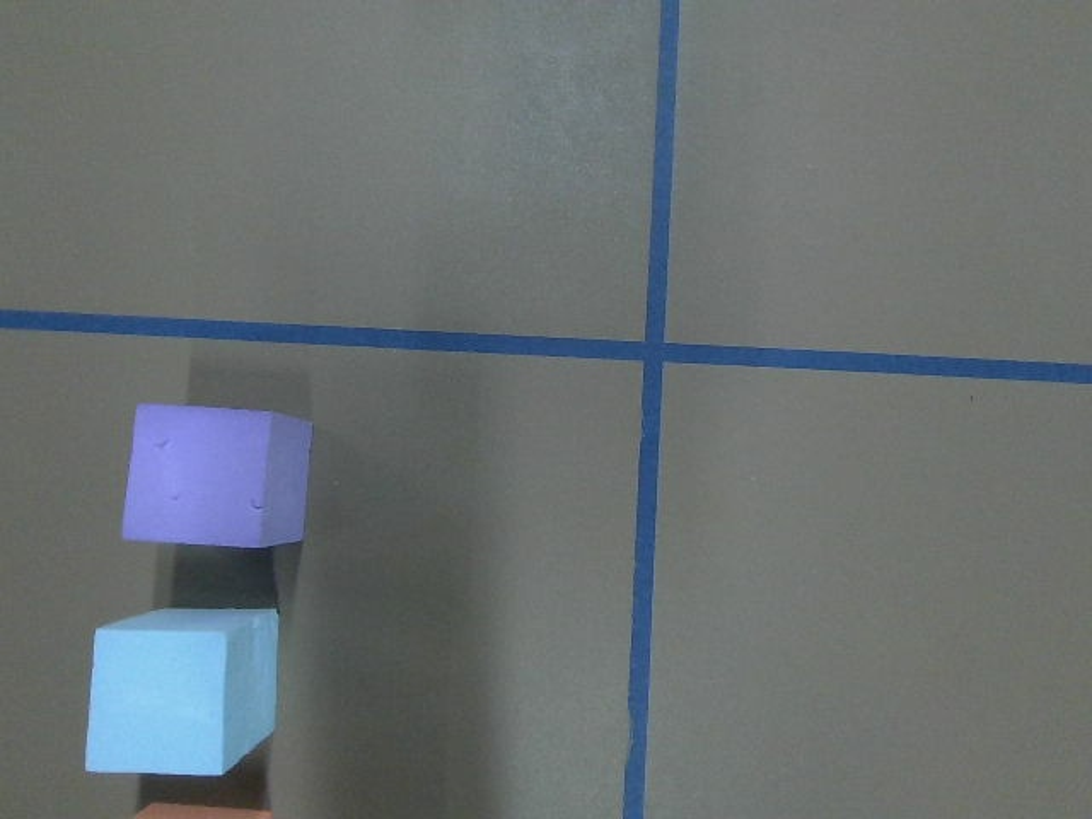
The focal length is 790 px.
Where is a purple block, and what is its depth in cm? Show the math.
Position in the image: (217, 476)
Opposite edges: (130, 470), (305, 483)
Size in pixels = √((305 - 130)² + (483 - 470)²) = 175 px
Actual size ≈ 7.9 cm
Distance = focal length · actual size / size in pixels = 790 · 7.9 / 175 = 35.7 cm
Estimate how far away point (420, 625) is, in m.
0.399
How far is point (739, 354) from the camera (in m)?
0.411
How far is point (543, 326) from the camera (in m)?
0.414
